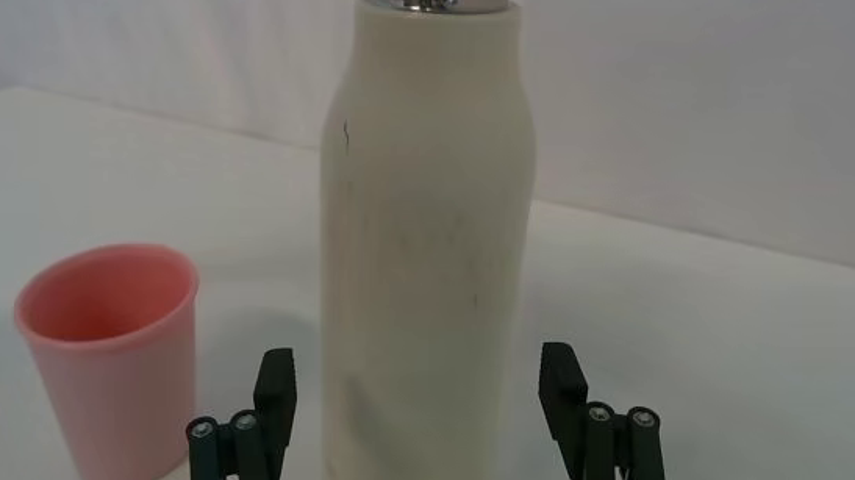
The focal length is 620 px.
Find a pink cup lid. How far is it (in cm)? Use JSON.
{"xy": [113, 361], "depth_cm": 22.0}
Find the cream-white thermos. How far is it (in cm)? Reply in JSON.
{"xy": [424, 235], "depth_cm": 17.1}
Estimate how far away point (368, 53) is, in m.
0.166
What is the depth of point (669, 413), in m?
0.304
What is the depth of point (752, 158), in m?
0.431
